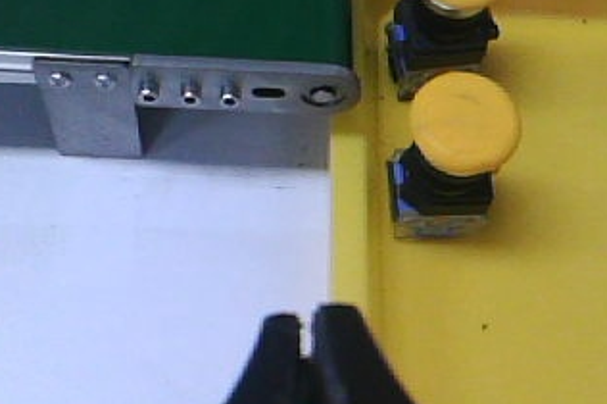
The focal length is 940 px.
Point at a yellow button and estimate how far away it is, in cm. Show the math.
Location: (461, 118)
Endpoints: (412, 124), (519, 124)
Size in the image = 519 − 412 = 107 px
Real size ≈ 3.6 cm
Depth = focal length × real size / size in the image = 940 × 3.6 / 107 = 31.6 cm
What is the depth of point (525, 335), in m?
0.357
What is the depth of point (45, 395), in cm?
33.6
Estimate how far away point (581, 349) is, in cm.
35.5
